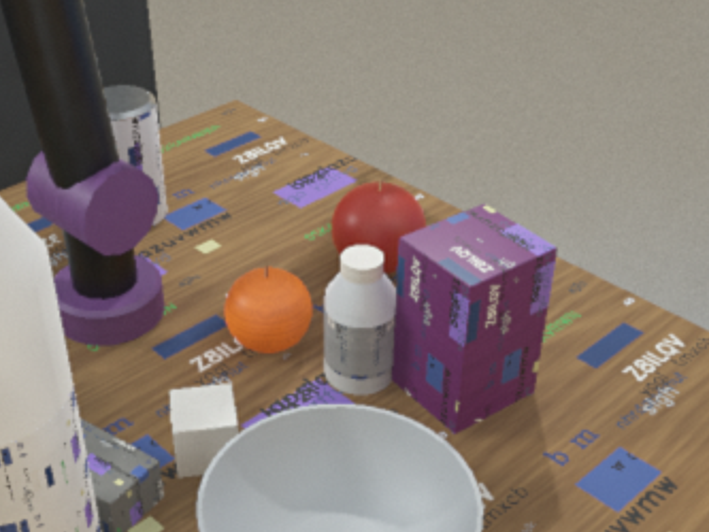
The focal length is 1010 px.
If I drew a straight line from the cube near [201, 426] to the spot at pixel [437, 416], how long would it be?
17.5 cm

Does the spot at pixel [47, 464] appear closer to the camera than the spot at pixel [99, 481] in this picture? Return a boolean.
True

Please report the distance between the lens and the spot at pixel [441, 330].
68.9 cm

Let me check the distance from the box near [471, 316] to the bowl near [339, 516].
15.5 cm

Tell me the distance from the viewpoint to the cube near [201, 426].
65.9 cm

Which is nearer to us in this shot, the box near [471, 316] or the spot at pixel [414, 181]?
The box near [471, 316]

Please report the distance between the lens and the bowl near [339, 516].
65.0 cm

